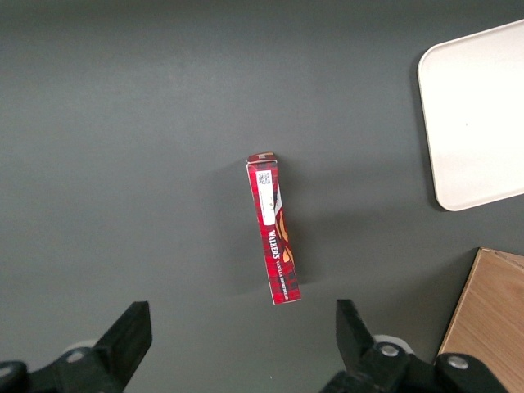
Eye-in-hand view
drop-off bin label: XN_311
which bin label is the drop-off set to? The drop-off bin label is XN_311.
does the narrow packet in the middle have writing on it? Yes, there's white lettering printed on it.
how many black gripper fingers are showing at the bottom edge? two
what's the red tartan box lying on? a plain grey surface
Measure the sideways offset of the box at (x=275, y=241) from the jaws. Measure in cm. 2.9 right
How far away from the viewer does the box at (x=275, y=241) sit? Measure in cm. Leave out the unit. 43.8
